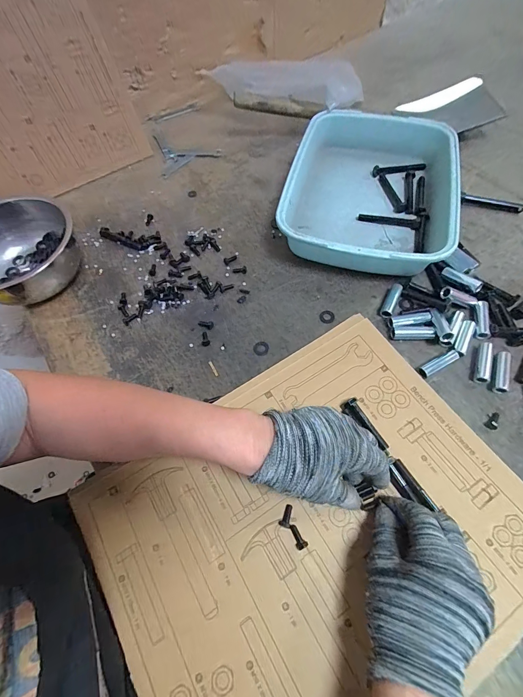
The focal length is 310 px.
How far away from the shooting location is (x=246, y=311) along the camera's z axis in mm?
425

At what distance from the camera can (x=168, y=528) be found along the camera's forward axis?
295 mm

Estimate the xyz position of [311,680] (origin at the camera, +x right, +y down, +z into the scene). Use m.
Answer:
(0.039, 0.260, 0.244)

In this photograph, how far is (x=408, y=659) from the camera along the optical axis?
19.9 centimetres

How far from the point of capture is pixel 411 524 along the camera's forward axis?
0.817 feet

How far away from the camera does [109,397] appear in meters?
0.26

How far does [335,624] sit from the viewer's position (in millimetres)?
261

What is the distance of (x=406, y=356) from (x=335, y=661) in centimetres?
30.4

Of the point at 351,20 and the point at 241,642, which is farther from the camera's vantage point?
the point at 351,20

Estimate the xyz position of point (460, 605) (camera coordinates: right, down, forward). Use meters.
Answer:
(0.133, 0.172, 0.208)

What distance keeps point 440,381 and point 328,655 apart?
0.942ft

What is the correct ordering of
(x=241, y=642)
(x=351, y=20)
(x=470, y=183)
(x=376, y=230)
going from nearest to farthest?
(x=241, y=642) < (x=376, y=230) < (x=470, y=183) < (x=351, y=20)

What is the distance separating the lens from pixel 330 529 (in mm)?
292

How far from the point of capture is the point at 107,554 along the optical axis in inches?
11.22

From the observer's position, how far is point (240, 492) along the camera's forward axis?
30.8 centimetres

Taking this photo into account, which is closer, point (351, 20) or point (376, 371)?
point (376, 371)

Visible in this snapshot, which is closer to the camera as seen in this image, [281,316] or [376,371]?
[376,371]

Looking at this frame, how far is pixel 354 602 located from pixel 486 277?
0.44 meters

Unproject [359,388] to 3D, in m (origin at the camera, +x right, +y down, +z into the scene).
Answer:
(0.111, 0.045, 0.356)

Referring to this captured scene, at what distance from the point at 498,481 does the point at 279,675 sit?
0.851 feet

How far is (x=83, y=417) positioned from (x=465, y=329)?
0.43 meters

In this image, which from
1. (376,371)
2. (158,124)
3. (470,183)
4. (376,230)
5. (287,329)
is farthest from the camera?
(158,124)

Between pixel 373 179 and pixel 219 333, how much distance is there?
42.0 cm
